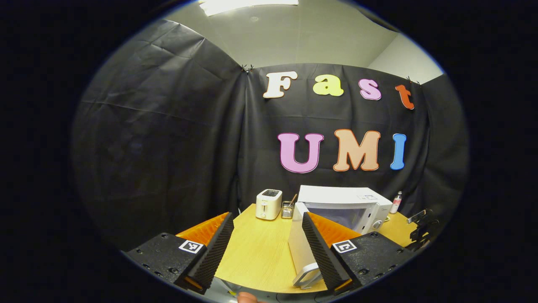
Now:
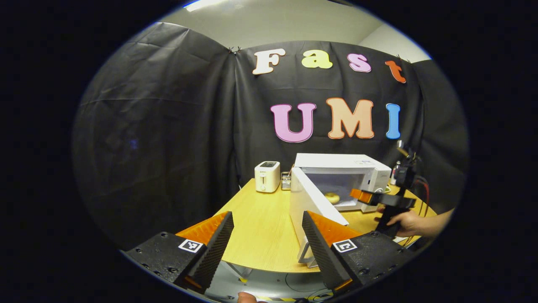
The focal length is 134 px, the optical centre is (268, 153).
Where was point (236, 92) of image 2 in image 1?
[245, 115]
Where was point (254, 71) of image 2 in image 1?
[264, 94]
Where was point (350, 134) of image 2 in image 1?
[355, 167]
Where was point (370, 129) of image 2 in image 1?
[375, 161]
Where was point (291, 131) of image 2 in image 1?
[297, 162]
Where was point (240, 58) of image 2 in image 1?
[251, 78]
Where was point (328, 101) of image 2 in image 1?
[336, 132]
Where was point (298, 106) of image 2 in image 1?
[306, 136]
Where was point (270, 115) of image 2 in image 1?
[277, 144]
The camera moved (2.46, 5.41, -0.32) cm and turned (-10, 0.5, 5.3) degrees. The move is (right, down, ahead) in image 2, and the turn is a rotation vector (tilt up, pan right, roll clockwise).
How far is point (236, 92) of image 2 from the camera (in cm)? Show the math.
Match in image 1: (245, 115)
Lens distortion: too large to triangulate
Estimated depth ≈ 100.6 cm
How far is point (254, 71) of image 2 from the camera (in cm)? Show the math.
Match in image 1: (264, 94)
Lens distortion: too large to triangulate
Estimated depth ≈ 93.5 cm
